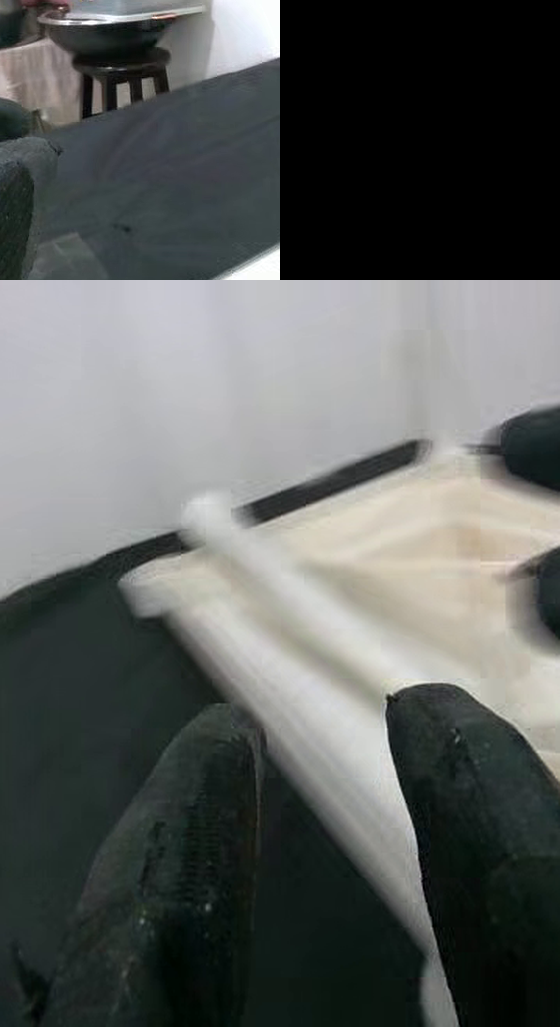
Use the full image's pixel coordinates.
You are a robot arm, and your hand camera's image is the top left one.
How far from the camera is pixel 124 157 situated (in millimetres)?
432

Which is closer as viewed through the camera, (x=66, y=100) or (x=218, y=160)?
(x=218, y=160)

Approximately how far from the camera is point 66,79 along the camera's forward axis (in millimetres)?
1156

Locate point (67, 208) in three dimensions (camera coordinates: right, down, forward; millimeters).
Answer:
(-65, 62, 351)

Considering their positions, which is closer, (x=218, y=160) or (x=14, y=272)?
(x=14, y=272)

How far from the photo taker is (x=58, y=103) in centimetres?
117.5

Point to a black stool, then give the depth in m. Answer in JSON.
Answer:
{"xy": [117, 65], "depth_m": 0.907}

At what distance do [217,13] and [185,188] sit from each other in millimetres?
694

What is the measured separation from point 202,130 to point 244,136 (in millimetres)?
53

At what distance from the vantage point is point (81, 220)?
0.337m

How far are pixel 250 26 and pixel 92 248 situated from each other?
74.2 cm

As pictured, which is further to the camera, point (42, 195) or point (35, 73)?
point (35, 73)

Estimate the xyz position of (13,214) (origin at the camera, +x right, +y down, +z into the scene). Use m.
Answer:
(-0.025, 0.015, 0.076)

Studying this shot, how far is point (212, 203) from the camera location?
351mm

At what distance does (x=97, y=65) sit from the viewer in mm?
912

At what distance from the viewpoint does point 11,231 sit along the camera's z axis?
0.076m

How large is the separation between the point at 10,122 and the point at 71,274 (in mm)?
167

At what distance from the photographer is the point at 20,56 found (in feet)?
3.433
